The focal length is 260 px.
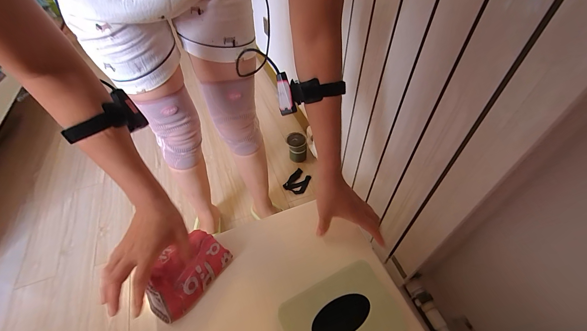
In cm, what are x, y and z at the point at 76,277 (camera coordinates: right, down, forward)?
(-70.2, 36.3, 83.9)

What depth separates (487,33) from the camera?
31.8cm

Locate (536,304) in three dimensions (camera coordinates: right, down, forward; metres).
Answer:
(0.523, 0.297, 0.558)

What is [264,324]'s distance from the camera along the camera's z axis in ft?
1.451

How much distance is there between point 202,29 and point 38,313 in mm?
1010

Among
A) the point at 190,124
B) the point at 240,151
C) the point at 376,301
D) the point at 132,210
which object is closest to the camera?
the point at 376,301

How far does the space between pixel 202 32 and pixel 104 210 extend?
854 millimetres

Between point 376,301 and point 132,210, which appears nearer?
point 376,301

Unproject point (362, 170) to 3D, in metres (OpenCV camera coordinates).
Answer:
(0.214, 0.015, 0.799)

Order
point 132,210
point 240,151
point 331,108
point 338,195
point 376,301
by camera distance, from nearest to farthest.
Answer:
point 376,301 < point 331,108 < point 338,195 < point 240,151 < point 132,210

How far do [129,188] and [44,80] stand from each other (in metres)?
0.167

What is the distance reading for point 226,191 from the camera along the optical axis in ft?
3.598

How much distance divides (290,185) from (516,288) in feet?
2.465

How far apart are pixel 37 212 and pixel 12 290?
0.282 meters

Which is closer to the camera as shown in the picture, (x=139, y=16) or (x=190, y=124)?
(x=139, y=16)

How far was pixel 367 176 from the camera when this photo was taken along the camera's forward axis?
0.801m

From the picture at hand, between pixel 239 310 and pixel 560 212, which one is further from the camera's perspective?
pixel 560 212

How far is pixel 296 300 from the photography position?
0.370 meters

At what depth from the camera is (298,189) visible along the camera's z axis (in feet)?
3.551

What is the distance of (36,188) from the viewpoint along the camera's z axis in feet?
3.525

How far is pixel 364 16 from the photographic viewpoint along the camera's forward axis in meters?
0.518

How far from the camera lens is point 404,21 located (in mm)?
433

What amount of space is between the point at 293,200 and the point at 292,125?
45.3cm
